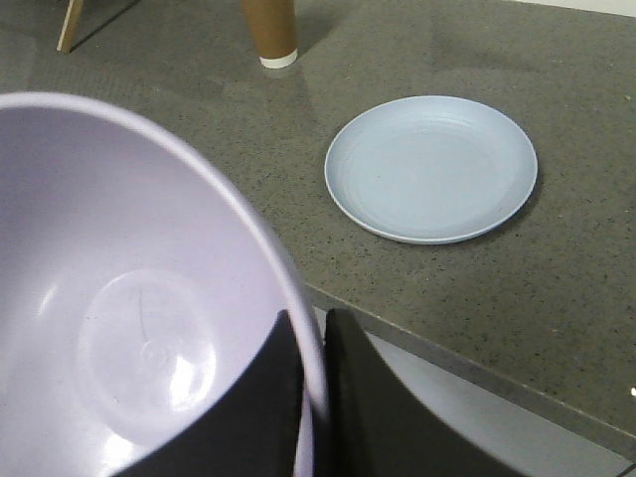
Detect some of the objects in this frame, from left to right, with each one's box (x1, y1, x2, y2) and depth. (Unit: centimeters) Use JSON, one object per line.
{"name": "brown cup", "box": [241, 0, 297, 69], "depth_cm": 67.0}
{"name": "light blue plate", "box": [325, 96, 538, 244], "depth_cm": 54.1}

